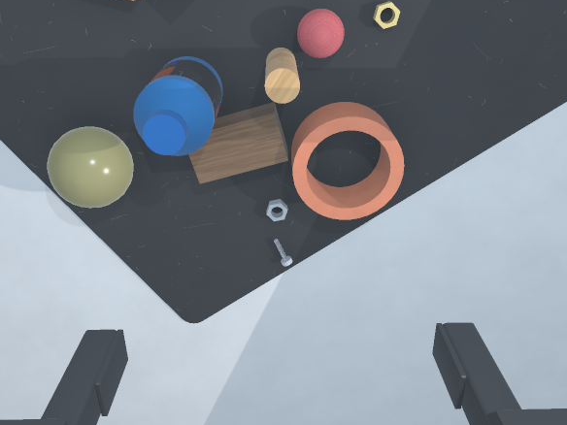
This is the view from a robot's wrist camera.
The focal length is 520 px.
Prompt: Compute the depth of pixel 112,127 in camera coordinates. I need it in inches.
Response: That's 19.5 in.

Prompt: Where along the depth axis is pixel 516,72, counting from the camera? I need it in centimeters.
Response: It's about 47.8 cm away.

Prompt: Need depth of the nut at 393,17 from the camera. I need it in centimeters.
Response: Close to 44.8 cm.

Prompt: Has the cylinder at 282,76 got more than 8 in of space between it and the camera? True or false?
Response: true

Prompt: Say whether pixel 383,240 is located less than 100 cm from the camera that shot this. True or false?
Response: true

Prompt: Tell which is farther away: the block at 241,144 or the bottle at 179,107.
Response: The block is farther.

